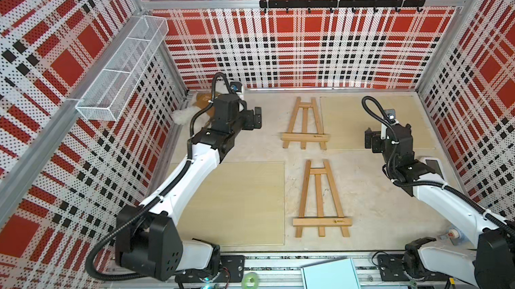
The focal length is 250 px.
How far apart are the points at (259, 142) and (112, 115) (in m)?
0.530
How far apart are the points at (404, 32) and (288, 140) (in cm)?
66.7
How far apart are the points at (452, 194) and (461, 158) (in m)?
0.571
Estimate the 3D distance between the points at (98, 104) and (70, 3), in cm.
26.5
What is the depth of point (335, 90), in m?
1.310
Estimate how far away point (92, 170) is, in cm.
70.2
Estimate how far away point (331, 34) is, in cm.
105.6
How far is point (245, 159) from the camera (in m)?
0.992
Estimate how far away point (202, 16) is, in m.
0.970
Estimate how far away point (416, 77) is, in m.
1.220
